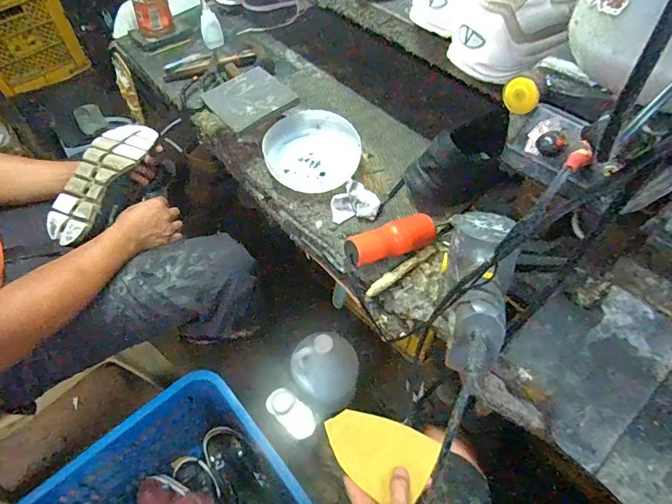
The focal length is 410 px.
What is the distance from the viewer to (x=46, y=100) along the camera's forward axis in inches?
54.22

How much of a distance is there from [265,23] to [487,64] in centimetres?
72.3

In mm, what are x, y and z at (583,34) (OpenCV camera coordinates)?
(172, -153, 306)

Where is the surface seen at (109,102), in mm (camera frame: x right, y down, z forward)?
(-892, -589, 1526)

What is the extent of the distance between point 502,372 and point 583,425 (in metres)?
0.088

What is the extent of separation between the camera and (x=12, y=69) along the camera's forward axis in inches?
50.55

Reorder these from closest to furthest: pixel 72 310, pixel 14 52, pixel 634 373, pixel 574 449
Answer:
pixel 574 449, pixel 634 373, pixel 72 310, pixel 14 52

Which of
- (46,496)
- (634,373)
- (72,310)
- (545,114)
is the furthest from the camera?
(46,496)

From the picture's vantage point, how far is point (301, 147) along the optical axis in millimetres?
672

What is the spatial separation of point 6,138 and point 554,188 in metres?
1.632

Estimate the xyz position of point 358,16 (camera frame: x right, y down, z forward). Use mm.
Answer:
(32, -362, 635)

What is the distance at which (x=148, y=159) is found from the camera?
0.764 metres

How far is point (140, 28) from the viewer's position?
0.903m

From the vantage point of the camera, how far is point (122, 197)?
0.761 meters

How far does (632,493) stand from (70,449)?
3.920ft

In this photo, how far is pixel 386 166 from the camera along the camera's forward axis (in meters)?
0.675

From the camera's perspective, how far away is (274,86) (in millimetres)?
660

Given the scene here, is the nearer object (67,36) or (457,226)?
(457,226)

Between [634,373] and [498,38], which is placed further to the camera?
[634,373]

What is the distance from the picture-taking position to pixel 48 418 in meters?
0.992

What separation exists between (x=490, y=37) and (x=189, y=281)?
533mm

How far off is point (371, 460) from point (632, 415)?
29.7 cm

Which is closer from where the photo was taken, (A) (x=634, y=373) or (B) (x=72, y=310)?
(A) (x=634, y=373)
